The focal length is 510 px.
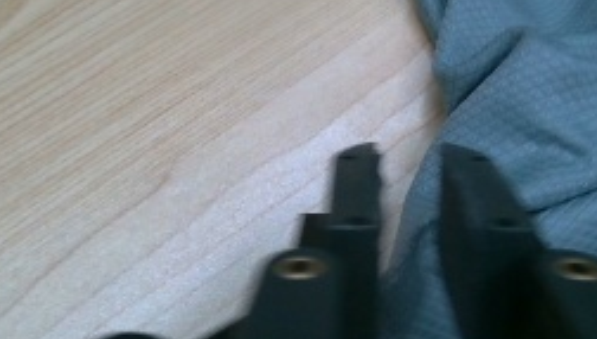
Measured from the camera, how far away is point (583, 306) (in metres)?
0.06

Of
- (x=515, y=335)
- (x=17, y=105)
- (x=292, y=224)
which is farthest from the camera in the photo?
(x=17, y=105)

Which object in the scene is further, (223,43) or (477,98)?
(223,43)

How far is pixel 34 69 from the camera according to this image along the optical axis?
179mm

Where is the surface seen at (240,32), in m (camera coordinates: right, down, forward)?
(-0.020, -0.048, 0.182)

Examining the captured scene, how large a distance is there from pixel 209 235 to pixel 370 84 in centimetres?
7.1

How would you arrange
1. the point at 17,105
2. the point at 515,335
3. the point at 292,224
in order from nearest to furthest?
the point at 515,335, the point at 292,224, the point at 17,105

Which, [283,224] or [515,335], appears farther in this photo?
[283,224]

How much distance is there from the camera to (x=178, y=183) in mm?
157

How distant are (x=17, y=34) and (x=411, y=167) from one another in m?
0.14

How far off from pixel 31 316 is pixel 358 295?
10.4cm

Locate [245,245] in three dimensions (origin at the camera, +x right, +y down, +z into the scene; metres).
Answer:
(-0.014, 0.021, 0.148)

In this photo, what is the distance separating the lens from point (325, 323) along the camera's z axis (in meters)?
0.06

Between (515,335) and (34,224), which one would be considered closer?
(515,335)

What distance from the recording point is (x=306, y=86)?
0.561 ft

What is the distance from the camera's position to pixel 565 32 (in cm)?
17.4

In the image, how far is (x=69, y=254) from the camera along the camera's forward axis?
0.15 m

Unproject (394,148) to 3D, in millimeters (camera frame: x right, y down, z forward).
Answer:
(31, -7, 159)

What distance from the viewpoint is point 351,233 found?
7.9cm

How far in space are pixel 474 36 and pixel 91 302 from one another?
142 millimetres

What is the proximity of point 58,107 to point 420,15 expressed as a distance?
0.13m

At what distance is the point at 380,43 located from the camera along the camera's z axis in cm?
17.8
